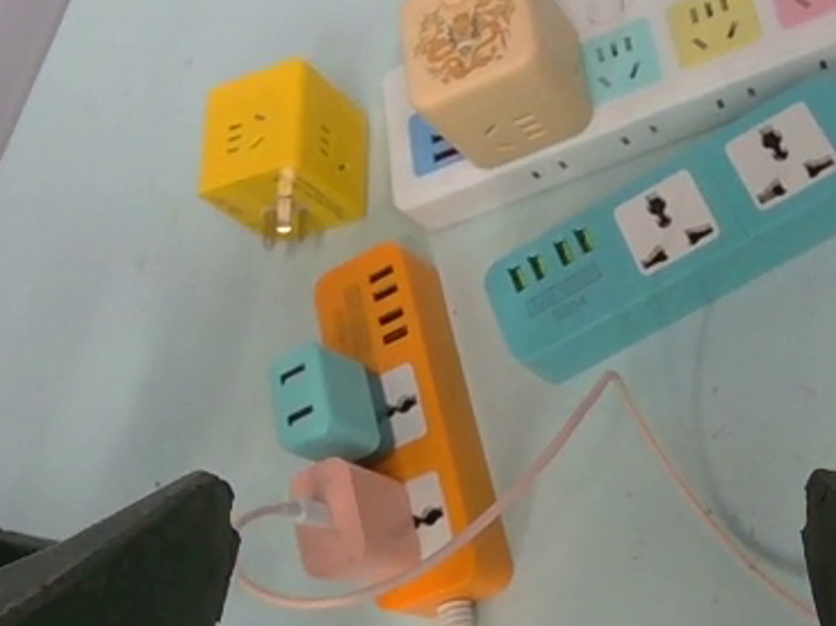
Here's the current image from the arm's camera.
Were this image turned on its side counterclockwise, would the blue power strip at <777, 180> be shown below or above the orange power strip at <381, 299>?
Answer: above
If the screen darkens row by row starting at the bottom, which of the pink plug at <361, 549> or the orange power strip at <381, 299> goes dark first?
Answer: the pink plug
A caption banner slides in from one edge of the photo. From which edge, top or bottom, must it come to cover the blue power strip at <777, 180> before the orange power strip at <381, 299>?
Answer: top
